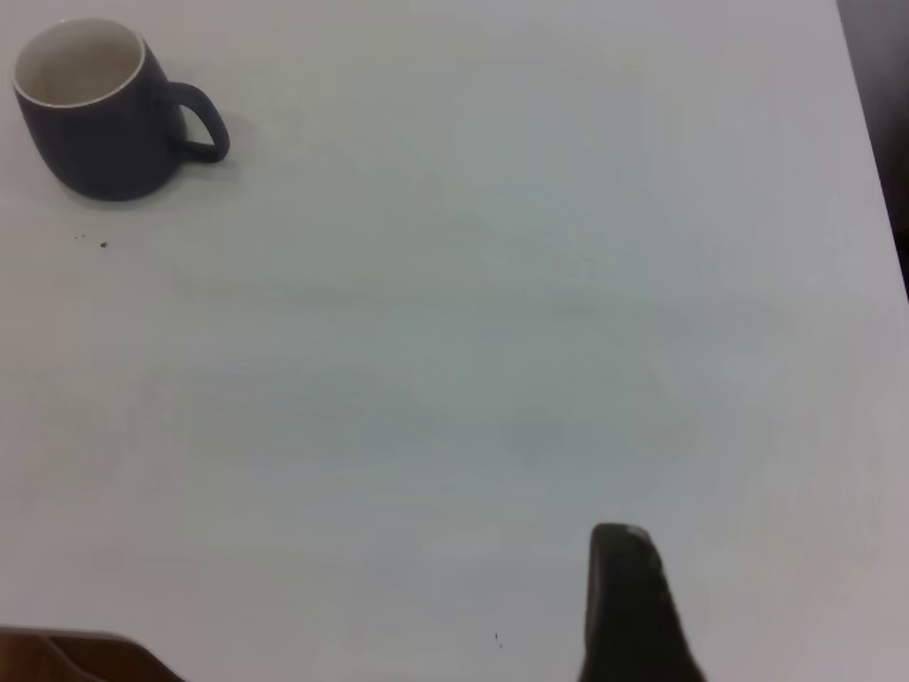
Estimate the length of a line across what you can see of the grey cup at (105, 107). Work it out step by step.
Actual size ≈ 9.5 cm
Edges: (33, 141), (167, 79)
Size in the image = sqrt((167 - 33)^2 + (141 - 79)^2) = 148 px
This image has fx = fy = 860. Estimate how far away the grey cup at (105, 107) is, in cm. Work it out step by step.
Depth = focal length * actual size / size in the image = 860 * 9.5 / 148 = 55.2 cm
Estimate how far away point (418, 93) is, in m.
0.63
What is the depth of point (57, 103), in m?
0.55
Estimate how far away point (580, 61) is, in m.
0.65
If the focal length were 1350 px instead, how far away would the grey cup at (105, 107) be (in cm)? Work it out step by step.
Depth = focal length * actual size / size in the image = 1350 * 9.5 / 148 = 86.7 cm
